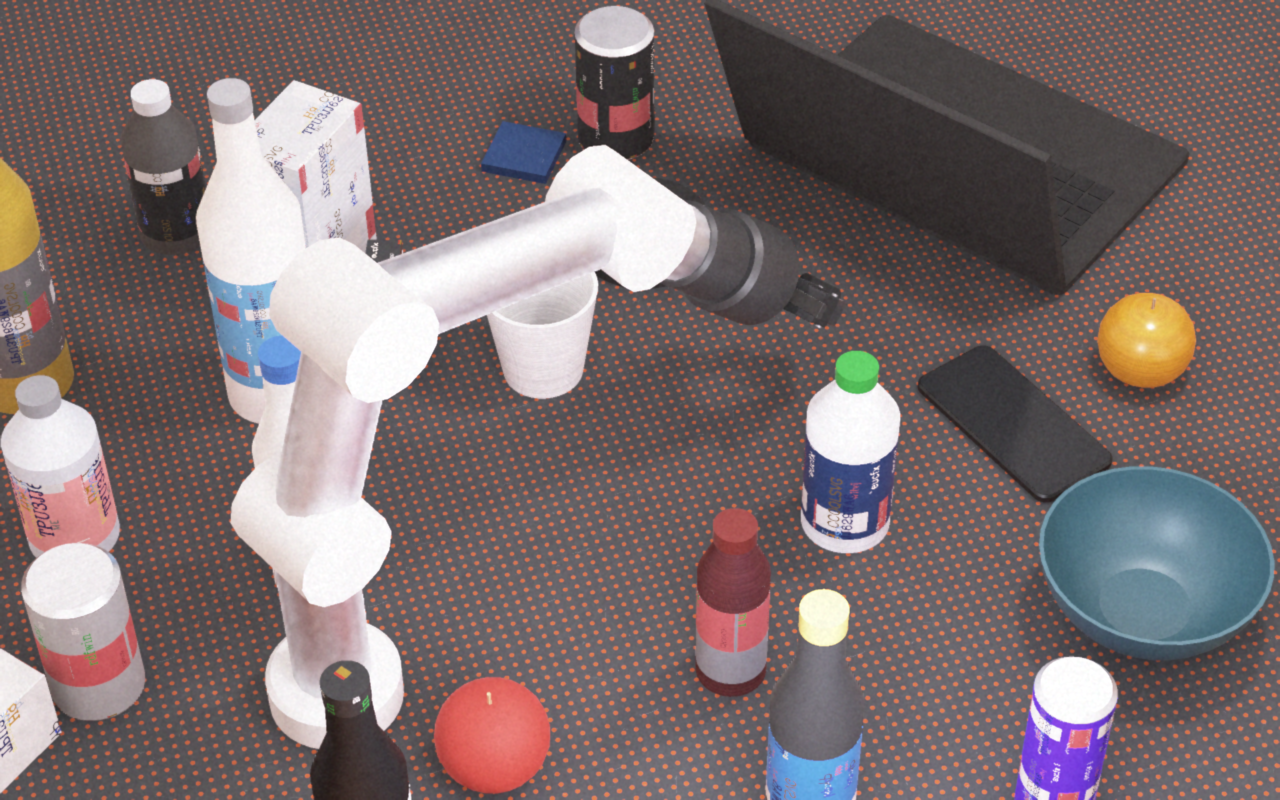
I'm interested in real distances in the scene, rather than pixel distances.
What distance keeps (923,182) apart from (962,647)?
0.418 metres

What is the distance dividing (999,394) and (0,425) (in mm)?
776

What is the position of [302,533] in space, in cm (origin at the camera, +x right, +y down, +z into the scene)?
(-21.4, 8.5, 160.3)

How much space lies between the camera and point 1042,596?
6.030 ft

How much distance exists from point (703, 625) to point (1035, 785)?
0.816ft

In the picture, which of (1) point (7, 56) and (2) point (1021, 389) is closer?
(2) point (1021, 389)

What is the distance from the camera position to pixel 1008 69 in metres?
2.233

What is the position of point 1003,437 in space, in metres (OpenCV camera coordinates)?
(0.278, 0.029, 1.935)

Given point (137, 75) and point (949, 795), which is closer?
point (949, 795)

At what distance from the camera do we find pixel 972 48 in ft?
7.456

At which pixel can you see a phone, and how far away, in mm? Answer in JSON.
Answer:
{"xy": [1014, 423], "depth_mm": 1945}

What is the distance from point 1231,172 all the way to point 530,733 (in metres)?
0.853

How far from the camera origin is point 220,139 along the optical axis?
5.853 ft

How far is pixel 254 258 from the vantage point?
1833 millimetres

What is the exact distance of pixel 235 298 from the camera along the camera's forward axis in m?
1.864

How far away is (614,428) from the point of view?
195.5 centimetres

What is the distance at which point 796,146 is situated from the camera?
2.125 m

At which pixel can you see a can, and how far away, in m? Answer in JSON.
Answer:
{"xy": [1067, 731], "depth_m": 1.609}

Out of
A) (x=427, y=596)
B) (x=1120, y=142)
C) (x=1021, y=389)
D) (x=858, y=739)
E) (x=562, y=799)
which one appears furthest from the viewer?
(x=1120, y=142)
